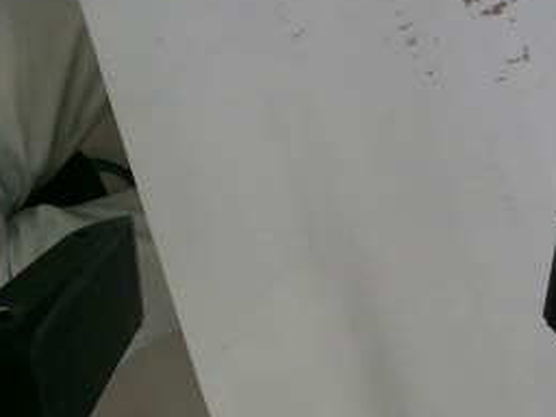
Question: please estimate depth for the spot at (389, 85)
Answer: 27.8cm.

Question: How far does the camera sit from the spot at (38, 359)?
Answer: The depth is 6.4cm.

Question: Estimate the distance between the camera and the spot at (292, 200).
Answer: Its depth is about 27.6cm.

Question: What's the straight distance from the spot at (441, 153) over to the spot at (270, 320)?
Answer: That's roughly 13.8cm.

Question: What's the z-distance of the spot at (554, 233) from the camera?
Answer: Depth: 25.9cm.

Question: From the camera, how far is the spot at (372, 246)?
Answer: 26.8cm, roughly.

